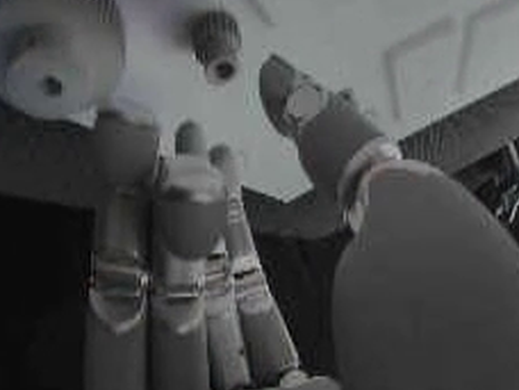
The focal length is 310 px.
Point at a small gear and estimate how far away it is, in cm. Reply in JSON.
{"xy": [215, 39], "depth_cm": 11.5}
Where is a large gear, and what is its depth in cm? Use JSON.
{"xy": [48, 35], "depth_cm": 7.4}
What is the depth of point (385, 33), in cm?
16.7
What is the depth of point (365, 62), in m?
0.190
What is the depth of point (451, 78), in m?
0.240
